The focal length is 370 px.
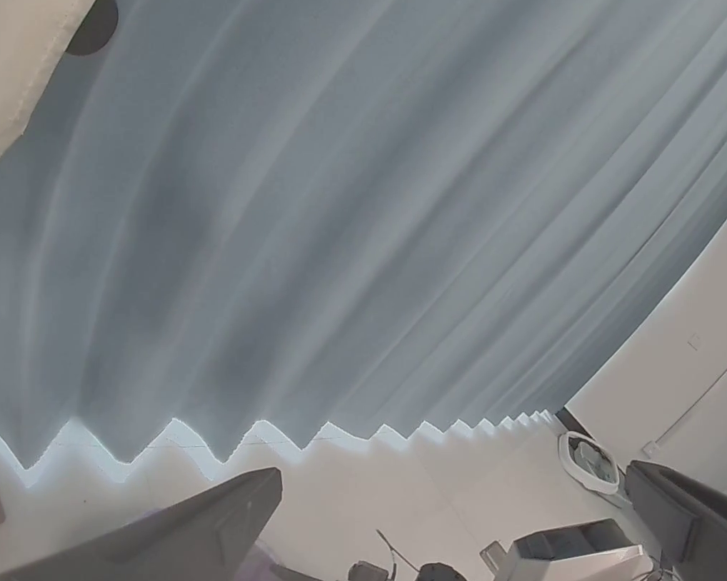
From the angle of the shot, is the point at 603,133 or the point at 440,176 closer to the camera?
the point at 440,176

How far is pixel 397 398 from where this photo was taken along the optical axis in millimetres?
999

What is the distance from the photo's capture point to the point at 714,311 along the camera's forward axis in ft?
5.185

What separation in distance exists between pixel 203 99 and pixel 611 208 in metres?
0.925

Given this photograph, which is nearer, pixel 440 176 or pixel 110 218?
pixel 110 218

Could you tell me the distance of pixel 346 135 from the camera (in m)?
0.484

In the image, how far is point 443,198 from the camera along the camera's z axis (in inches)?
25.57

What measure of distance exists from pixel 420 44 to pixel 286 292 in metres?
0.420

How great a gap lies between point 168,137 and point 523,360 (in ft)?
3.878

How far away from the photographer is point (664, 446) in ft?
5.464

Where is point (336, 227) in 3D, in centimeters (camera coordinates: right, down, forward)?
(-4.1, -9.3, 55.5)

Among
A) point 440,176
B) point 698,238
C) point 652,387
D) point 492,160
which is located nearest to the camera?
point 440,176

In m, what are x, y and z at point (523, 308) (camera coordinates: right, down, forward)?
(0.430, 0.050, 0.939)

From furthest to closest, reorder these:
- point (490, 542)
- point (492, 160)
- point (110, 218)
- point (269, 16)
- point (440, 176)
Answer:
point (490, 542)
point (492, 160)
point (440, 176)
point (110, 218)
point (269, 16)

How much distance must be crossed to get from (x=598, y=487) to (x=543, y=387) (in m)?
0.687

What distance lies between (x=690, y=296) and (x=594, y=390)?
860 mm

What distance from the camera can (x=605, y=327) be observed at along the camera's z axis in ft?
4.849

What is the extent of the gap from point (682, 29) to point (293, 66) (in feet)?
2.636

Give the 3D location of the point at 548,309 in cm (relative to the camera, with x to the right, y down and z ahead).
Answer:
(54.6, 5.8, 101.3)

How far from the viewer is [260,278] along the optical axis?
586mm

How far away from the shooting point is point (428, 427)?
1345 millimetres

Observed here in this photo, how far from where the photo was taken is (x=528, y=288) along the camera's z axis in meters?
0.883

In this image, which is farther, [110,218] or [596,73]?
[596,73]
